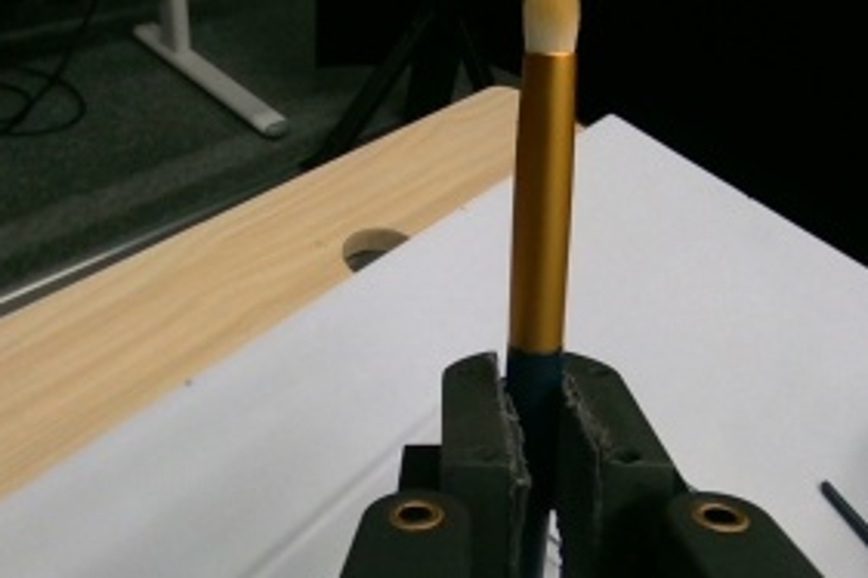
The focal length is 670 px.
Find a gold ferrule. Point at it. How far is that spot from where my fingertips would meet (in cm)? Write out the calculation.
Where the fingertips would meet: pixel (523, 412), depth ≈ 11.4 cm
Gold ferrule: pixel (545, 122), depth ≈ 8.6 cm
Forward = object depth - fingertip depth = 8.6 - 11.4 = -2.8 cm
Right of the fingertips ≈ 0.1 cm
Down from the fingertips ≈ -3.9 cm
Distance = √(forward² + right² + down²) = √((-2.8)² + 0.1² + (-3.9)²) = 4.8 cm
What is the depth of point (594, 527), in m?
0.079
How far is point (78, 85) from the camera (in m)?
1.486
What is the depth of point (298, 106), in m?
1.624
